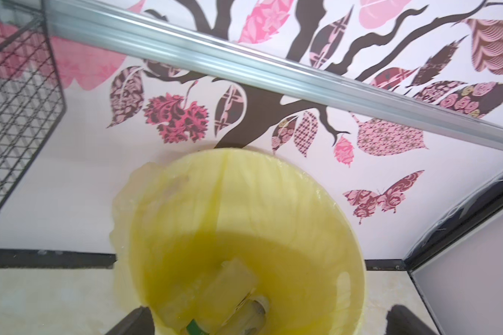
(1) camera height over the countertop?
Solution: around 51.3 cm
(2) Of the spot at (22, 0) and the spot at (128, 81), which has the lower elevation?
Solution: the spot at (128, 81)
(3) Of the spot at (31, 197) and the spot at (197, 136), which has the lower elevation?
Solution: the spot at (31, 197)
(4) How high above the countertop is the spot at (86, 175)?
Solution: around 18.0 cm
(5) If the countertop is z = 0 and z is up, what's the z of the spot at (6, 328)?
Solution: around 0.0 cm
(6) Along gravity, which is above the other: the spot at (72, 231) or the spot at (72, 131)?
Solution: the spot at (72, 131)
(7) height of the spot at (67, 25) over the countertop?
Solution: around 40.3 cm
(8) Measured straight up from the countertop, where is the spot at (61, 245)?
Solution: around 0.0 cm
